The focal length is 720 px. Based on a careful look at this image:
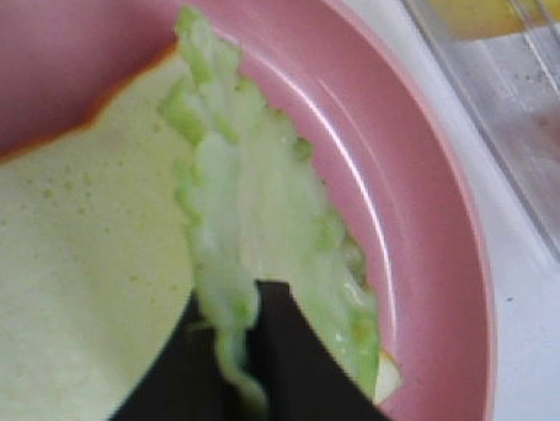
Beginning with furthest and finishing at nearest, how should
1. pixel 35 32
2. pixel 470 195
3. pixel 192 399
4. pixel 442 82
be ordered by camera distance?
pixel 442 82, pixel 470 195, pixel 35 32, pixel 192 399

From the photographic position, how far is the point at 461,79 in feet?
0.772

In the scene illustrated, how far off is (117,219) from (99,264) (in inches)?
0.42

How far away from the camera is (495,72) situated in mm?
218

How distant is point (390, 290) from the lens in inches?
8.59

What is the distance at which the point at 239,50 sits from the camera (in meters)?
0.188

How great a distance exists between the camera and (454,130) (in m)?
0.241

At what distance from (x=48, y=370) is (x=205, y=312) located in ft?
0.213

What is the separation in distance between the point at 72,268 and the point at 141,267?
16 mm

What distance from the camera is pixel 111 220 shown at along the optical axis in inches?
6.33

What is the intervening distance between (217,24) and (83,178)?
0.194 ft

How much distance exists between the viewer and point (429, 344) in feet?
0.715

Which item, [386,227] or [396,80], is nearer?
[396,80]

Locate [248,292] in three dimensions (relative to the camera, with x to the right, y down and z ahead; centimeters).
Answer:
(-0.5, 1.2, 11.1)

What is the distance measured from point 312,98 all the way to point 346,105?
0.033 feet

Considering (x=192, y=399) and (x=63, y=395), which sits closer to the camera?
(x=192, y=399)

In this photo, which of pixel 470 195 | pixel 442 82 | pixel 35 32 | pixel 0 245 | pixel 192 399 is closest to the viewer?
pixel 192 399

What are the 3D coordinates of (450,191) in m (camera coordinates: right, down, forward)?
(0.047, -0.005, 0.203)

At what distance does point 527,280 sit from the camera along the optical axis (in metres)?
0.256

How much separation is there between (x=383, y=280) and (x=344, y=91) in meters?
0.058

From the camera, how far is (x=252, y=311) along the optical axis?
0.350ft

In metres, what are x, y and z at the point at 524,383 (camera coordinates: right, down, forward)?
(0.082, 0.058, 0.255)

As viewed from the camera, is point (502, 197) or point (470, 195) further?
point (502, 197)
